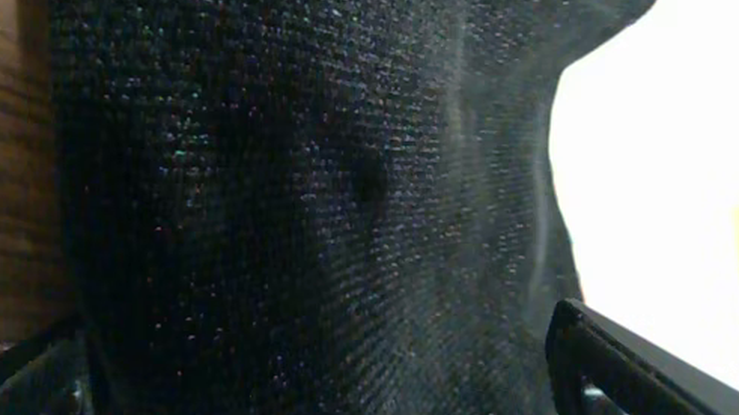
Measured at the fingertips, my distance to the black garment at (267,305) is 10 mm.
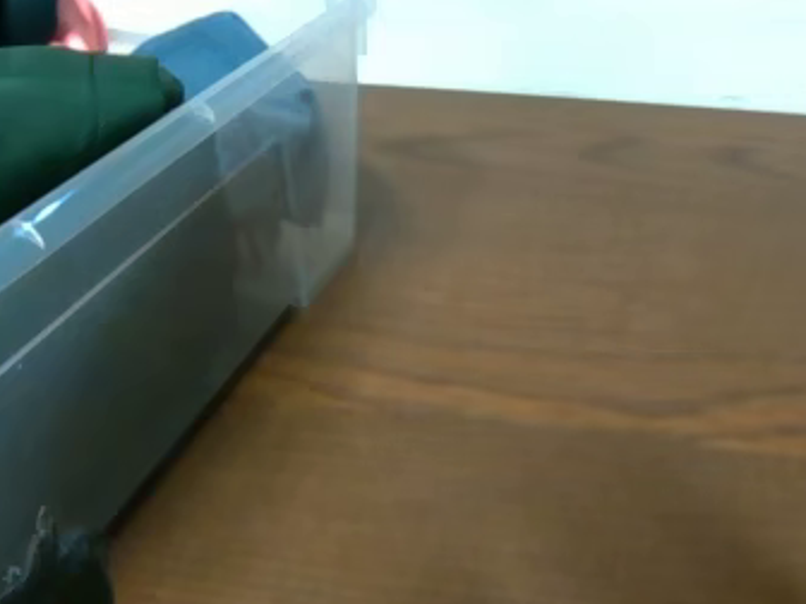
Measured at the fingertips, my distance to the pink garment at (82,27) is 391 mm.
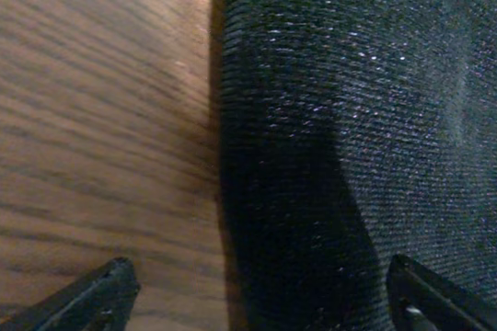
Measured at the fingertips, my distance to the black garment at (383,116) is 90 mm.
